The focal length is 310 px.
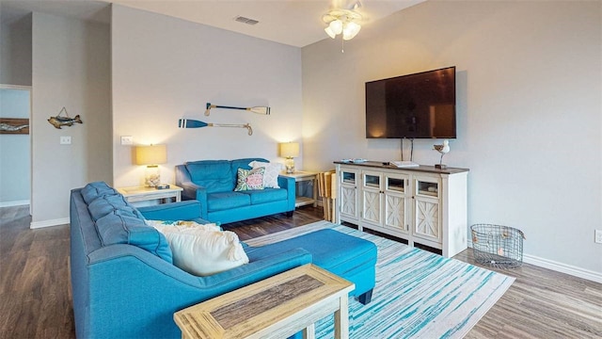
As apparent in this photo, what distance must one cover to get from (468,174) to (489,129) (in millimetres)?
524

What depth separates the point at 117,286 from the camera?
3.78 ft

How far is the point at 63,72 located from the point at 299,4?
336 centimetres

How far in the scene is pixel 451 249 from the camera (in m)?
3.17

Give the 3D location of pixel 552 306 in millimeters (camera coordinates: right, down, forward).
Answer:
(1806, 982, 2258)

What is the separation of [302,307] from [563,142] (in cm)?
287

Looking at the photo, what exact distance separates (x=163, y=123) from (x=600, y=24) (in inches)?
184

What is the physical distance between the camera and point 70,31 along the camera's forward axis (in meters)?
4.34

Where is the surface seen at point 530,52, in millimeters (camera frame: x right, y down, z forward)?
(2129, -1084, 2912)

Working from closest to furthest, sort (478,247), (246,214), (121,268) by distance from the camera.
(121,268) < (478,247) < (246,214)

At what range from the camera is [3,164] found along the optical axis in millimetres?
5727

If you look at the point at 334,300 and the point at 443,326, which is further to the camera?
the point at 443,326

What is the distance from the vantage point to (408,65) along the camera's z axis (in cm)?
392

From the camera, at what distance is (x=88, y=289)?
112cm

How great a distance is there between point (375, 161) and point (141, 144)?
314cm

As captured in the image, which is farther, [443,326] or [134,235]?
[443,326]

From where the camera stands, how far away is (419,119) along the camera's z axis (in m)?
3.67

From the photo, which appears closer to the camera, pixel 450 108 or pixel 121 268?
pixel 121 268

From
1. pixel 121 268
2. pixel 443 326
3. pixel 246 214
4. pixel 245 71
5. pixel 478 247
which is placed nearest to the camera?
pixel 121 268

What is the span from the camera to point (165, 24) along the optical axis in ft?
13.9

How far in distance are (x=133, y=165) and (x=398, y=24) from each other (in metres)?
3.88

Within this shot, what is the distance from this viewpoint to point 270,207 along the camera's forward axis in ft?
14.6

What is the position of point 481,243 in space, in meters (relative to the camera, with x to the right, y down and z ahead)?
(1.83, 0.75, 3.19)
